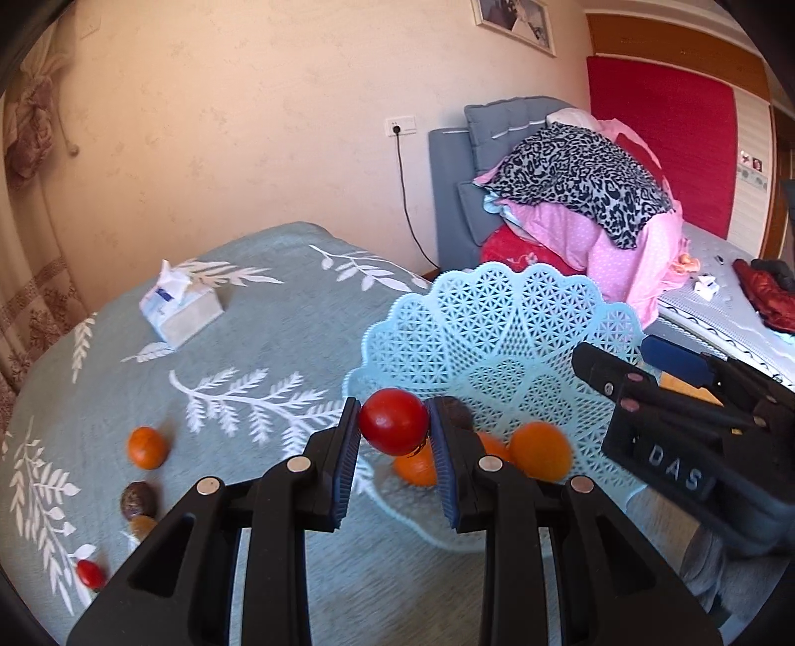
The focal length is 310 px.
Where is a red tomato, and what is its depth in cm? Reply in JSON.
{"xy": [393, 420], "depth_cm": 10.7}
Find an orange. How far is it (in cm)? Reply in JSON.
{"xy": [539, 449], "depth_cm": 15.5}
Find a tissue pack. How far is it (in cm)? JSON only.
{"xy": [180, 306], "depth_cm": 31.2}
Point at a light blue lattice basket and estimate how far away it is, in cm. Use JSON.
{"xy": [492, 337], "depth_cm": 25.2}
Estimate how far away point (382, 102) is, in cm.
112.4
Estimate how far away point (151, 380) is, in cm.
27.7
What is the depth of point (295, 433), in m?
0.225
